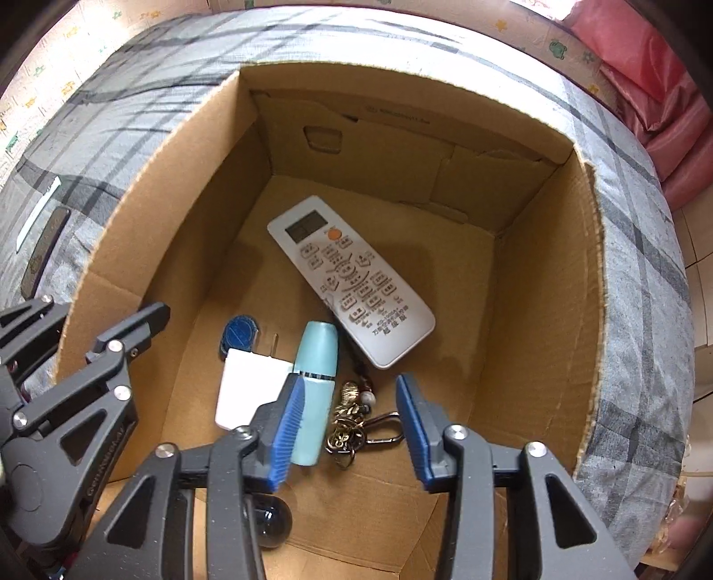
* **pixel (584, 313) observed depth (centimeters):** 8.3
* **closer: pixel (464, 413) or pixel (332, 169):** pixel (464, 413)
* **depth at pixel (500, 409) (centimeters):** 12.9
* **pixel (584, 313) → pixel (500, 409) length (centimeters):** 7.2
* **pixel (471, 142) z-depth (centimeters):** 13.1
* **measured depth of pixel (244, 401) (centimeters):** 14.5
* **estimated depth of pixel (412, 275) (centimeters):** 19.4
